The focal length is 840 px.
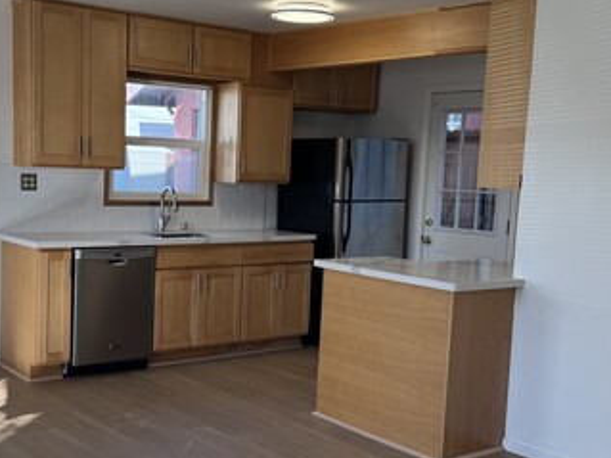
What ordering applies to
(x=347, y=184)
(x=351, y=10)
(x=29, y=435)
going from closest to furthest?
(x=29, y=435) < (x=351, y=10) < (x=347, y=184)

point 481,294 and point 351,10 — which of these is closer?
point 481,294

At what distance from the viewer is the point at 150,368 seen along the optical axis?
5578 millimetres

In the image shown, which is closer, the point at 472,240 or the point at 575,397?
the point at 575,397

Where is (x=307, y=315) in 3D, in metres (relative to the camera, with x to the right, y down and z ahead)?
(0.01, 0.67, 6.50)

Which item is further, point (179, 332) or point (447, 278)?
point (179, 332)

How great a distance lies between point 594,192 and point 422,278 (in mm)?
879

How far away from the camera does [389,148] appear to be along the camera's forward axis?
6675 mm

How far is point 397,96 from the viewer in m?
7.10

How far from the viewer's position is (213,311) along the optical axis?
5.84 m

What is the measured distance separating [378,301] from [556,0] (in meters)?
1.69

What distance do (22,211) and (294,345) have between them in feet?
7.65

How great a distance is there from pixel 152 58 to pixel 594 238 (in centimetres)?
319

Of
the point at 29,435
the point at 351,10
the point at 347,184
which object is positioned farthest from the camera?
the point at 347,184

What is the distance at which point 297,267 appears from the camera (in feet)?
20.9

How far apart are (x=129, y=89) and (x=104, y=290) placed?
155 centimetres

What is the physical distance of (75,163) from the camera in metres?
5.44

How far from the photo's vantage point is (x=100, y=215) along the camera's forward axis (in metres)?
5.86

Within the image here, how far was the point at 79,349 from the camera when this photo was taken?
5147 mm

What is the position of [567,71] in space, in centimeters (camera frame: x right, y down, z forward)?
(124, -74, 413)

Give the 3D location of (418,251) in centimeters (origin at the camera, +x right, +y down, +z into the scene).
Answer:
(90, 19, 686)

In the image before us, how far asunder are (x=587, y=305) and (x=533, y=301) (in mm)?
287

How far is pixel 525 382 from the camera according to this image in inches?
168
